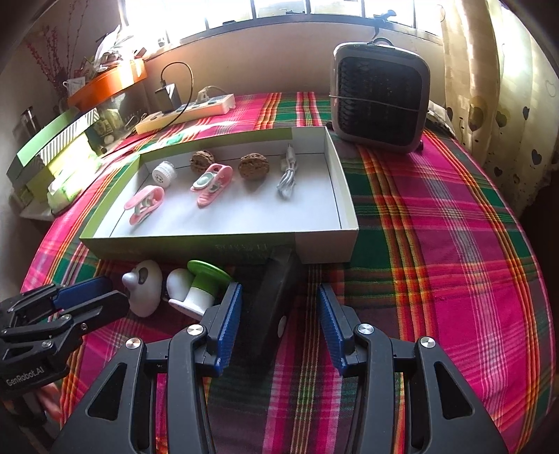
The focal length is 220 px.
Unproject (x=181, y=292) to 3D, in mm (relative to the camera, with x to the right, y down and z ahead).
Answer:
(-59, 36, 120)

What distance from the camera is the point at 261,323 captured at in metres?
0.10

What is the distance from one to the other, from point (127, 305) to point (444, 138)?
18.47 inches

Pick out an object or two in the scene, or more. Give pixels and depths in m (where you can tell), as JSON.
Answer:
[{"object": "orange tray", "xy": [108, 83]}, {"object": "green-and-white spool", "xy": [203, 286], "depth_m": 0.118}, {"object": "black block", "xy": [266, 300], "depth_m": 0.107}, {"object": "grey fan heater", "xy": [379, 97], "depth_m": 0.179}, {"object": "shallow green-and-white box", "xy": [325, 244], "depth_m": 0.127}]

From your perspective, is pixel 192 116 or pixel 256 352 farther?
pixel 192 116

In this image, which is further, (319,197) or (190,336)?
(319,197)

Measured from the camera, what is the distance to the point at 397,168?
20.8cm

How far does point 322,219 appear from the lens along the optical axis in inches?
6.67

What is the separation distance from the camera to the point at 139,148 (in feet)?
1.11

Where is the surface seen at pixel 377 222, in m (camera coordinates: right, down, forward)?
(0.082, -0.010, 0.163)

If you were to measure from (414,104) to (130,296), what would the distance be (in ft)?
1.03

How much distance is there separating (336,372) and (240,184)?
0.18 m

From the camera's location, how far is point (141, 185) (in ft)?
0.79

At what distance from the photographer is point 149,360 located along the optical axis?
0.06 meters

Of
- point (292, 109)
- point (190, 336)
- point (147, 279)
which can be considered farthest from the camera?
point (292, 109)

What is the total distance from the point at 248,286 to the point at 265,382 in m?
0.07

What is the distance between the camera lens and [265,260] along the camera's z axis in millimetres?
142

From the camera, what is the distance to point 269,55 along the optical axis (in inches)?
16.32
